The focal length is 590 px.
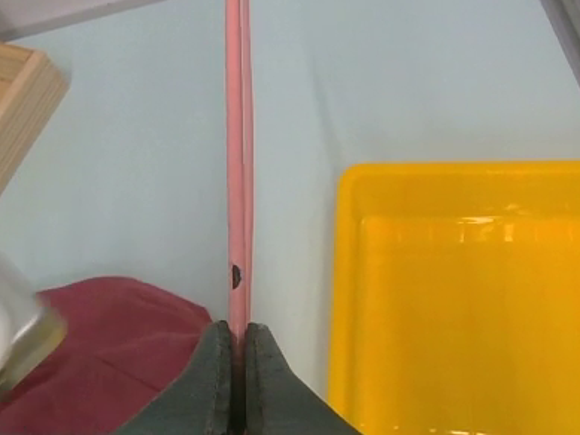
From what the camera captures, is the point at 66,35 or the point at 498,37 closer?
the point at 498,37

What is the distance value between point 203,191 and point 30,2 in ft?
1.13

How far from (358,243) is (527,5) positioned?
296 mm

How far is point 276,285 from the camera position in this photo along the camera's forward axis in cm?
47.6

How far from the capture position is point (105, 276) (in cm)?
50.2

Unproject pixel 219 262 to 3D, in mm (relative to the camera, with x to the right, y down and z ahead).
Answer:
(-60, 39, 492)

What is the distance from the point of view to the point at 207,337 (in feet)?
0.41

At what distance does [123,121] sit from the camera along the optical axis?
582 millimetres

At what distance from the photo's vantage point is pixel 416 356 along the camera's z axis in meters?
0.43

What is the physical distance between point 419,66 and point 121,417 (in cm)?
40.1

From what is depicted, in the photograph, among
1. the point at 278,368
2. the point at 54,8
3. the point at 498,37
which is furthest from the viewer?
the point at 54,8

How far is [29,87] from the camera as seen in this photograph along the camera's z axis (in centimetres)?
56.4

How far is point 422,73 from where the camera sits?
552mm

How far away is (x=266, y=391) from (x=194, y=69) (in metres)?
0.54

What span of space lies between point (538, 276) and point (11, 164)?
19.27 inches

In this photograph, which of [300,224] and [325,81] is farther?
[325,81]

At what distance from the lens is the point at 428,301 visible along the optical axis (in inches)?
17.69

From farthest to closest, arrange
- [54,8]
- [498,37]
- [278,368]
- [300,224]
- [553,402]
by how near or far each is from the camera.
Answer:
[54,8] > [498,37] > [300,224] > [553,402] > [278,368]

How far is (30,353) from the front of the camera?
0.20 meters

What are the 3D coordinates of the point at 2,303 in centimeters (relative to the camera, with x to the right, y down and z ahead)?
(-9.8, 2.9, 18.9)

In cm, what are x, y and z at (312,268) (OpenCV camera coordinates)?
(1.7, 4.2, 47.8)

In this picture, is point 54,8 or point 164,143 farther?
point 54,8

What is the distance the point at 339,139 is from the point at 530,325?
0.22 metres
